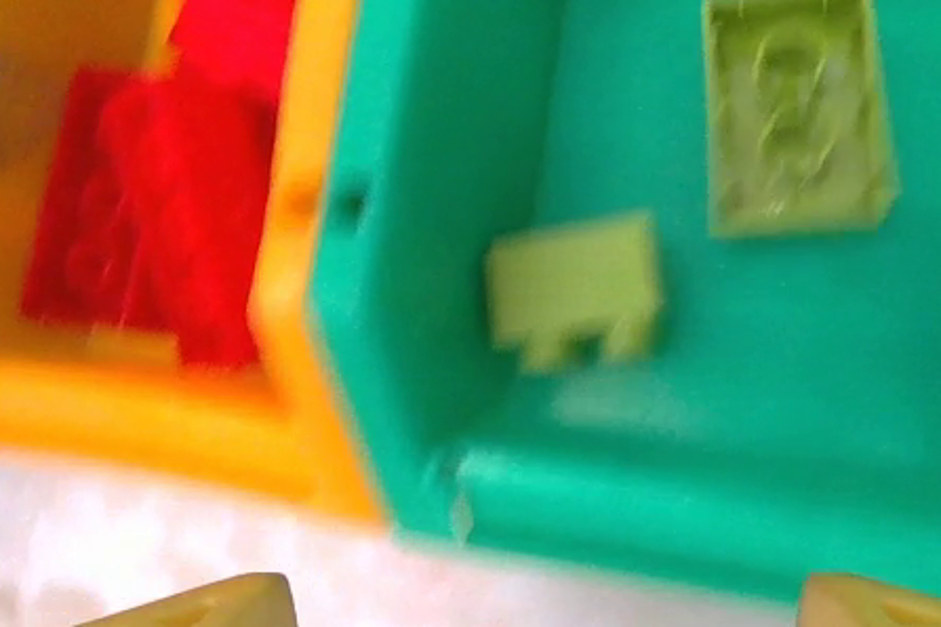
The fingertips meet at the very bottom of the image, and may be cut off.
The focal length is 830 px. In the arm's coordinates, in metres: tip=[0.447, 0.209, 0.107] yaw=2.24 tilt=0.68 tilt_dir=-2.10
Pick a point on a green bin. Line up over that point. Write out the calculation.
Green bin: at (710, 508)
Spot straight below the gripper: (629, 561)
Gap right in the image ~ 0.015 m
Gap up in the image ~ 0.009 m
Image right, in the arm's axes = (cos(yaw), sin(yaw)) = (cos(2.24), sin(2.24)) = (-0.620, 0.784)
Image up, in the arm's axes = (-sin(yaw), cos(yaw)) = (-0.784, -0.620)
Move = gap right * image right + gap up * image up = 0.015 * (-0.620, 0.784) + 0.009 * (-0.784, -0.620) = (-0.016, 0.006) m
Goal = tip + move = (0.447, 0.209) + (-0.016, 0.006) = (0.431, 0.215) m
Distance to move = sqrt((-0.016)**2 + 0.006**2) = 0.017 m
Already lined up (within 0.02 m)? 0.017 < 0.02, so yes
